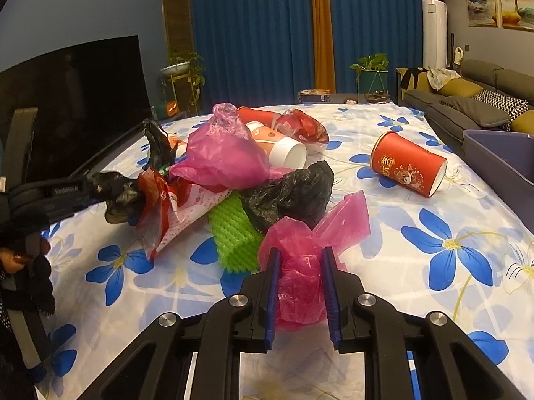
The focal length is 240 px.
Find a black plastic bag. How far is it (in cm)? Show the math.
Position in the image: (298, 196)
Opposite edges: (249, 220), (331, 189)
Size in the image = √((331 − 249)² + (220 − 189)²) = 88 px
Physical size ≈ 7.3 cm
Distance = focal length × physical size / size in the image = 240 × 7.3 / 88 = 19.9 cm
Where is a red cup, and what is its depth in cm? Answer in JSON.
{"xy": [396, 158], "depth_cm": 25.9}
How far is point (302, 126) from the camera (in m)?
0.32
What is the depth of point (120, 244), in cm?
22.3
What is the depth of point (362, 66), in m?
1.31
